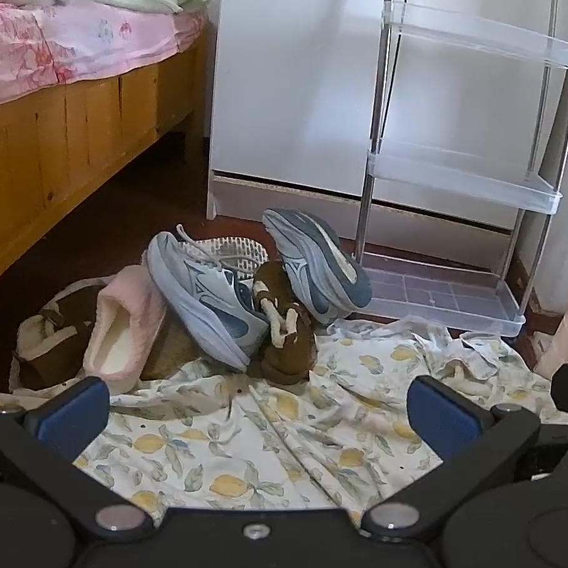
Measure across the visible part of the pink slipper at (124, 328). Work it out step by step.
Actual size ≈ 9.0 cm
Opposite edges: (96, 316), (154, 341)
Size in the image = sqrt((154 - 96)^2 + (341 - 316)^2) = 63 px
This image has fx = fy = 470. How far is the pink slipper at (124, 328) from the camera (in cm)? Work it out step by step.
Distance from the camera = focal length * actual size / size in the image = 470 * 9.0 / 63 = 67.1 cm
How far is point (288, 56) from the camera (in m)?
0.85
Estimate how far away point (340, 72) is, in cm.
84.6
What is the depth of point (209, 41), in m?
1.22
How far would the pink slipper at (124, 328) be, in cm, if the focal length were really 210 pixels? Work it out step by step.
Distance from the camera = focal length * actual size / size in the image = 210 * 9.0 / 63 = 30.0 cm
